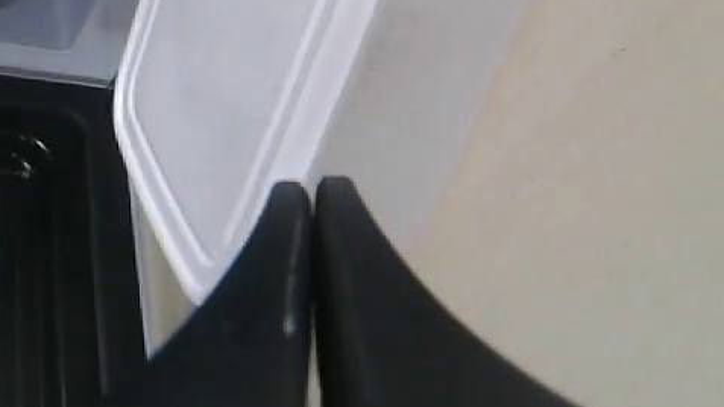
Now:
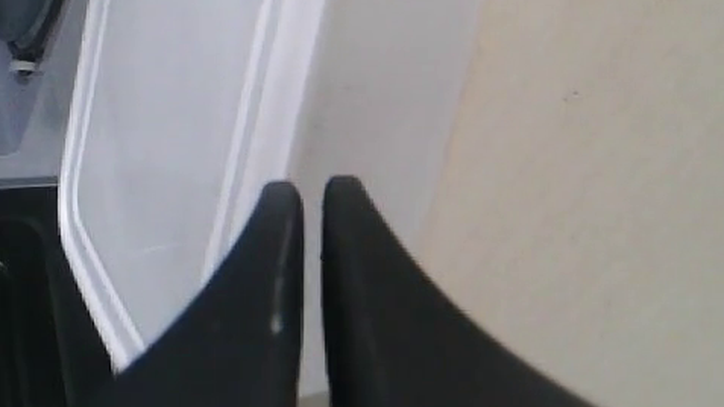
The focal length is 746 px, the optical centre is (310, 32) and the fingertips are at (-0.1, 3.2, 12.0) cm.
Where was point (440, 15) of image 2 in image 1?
out of view
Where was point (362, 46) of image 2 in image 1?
out of view
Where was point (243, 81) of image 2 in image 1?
out of view
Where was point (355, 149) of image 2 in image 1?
[409, 76]
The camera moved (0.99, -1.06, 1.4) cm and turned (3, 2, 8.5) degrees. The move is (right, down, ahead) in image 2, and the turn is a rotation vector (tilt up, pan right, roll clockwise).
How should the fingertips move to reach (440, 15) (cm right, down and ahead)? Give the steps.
Match in image 1: out of view, so can't triangulate
Depth ≈ 19.1 cm
Right of the camera = (x - centre x) × depth / focal length = (440 - 310) × 19.1 / 746 = 3.3 cm
Down from the camera = (y - centre y) × depth / focal length = (15 - 32) × 19.1 / 746 = -0.4 cm
Offset = (right, down, depth) - fingertips = (3.3, -0.4, 19.1) - (-0.1, 3.2, 12.0) = (3.4, -3.6, 7.1) cm
Between the fingers? no
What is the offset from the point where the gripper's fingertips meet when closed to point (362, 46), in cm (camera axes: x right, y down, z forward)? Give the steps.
Match in image 1: out of view, so can't triangulate
Depth ≈ 17.3 cm
Right of the camera = (x - centre x) × depth / focal length = (362 - 310) × 17.3 / 746 = 1.2 cm
Down from the camera = (y - centre y) × depth / focal length = (46 - 32) × 17.3 / 746 = 0.3 cm
Offset = (right, down, depth) - fingertips = (1.2, 0.3, 17.3) - (-0.1, 3.2, 12.0) = (1.3, -2.9, 5.3) cm
Between the fingers? no
